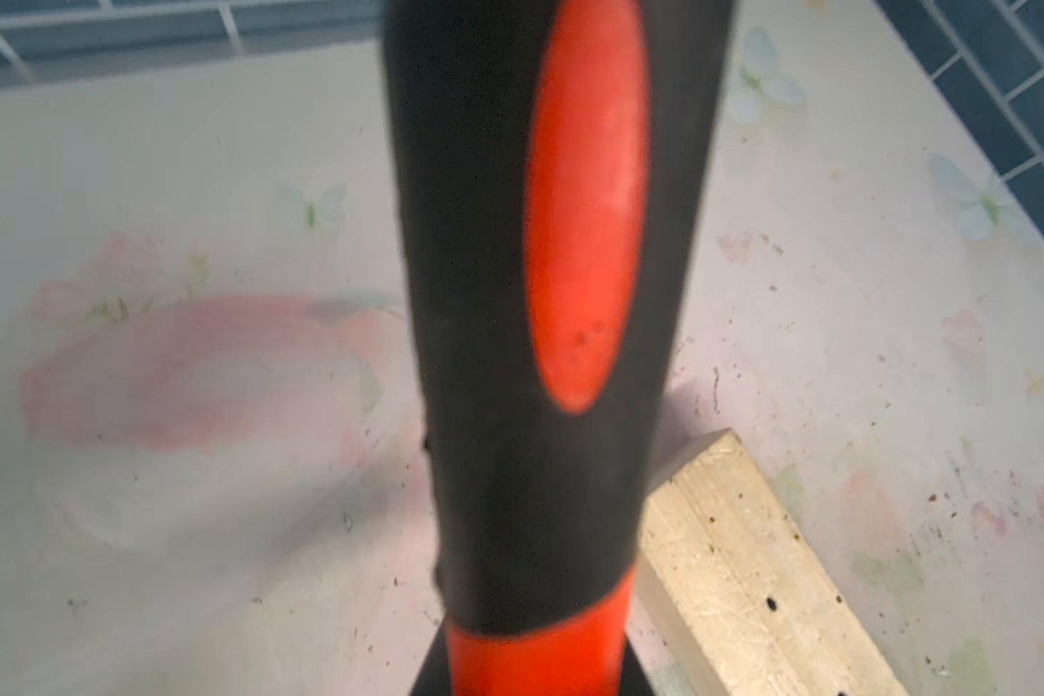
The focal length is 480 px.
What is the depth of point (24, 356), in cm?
22.4
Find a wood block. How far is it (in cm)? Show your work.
Position in the image: (755, 621)
Edge pixels: (674, 656), (818, 562)
Span in pixels = √((818 − 674)² + (656 − 562)²) = 172 px
Real span ≈ 8.4 cm
Depth = focal length × real span ÷ span in pixels = 480 × 8.4 ÷ 172 = 23.4 cm
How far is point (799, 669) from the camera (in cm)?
22.1
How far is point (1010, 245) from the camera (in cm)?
41.1
